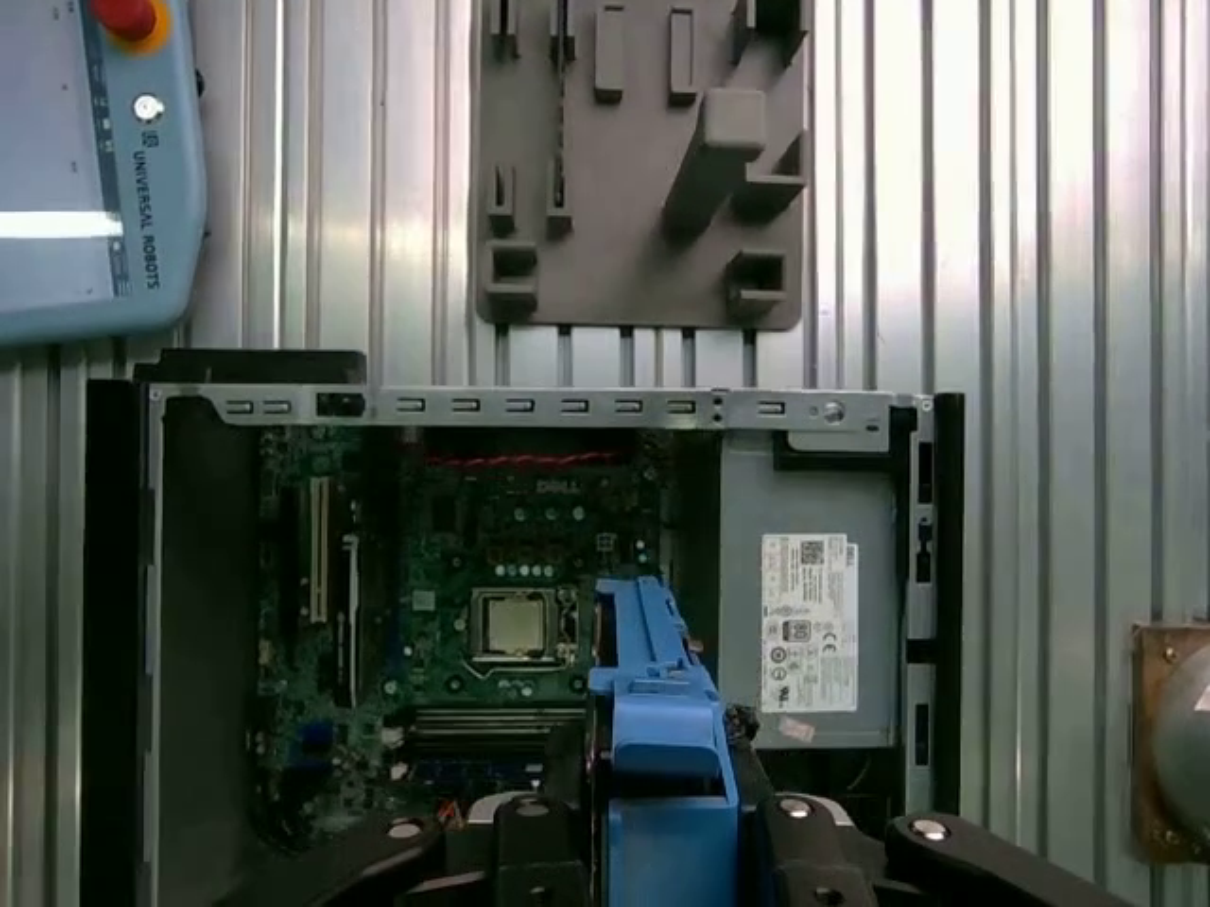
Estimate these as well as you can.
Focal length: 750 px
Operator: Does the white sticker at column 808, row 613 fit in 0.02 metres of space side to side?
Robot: No
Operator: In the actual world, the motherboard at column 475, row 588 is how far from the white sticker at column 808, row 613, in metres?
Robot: 0.212 metres
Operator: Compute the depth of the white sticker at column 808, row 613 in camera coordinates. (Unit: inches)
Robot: 12.8 inches
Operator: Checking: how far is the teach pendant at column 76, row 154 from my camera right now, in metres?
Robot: 0.426 metres
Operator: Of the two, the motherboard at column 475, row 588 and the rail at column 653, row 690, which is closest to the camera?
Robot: The rail
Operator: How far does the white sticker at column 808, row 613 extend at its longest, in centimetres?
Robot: 7.8 centimetres
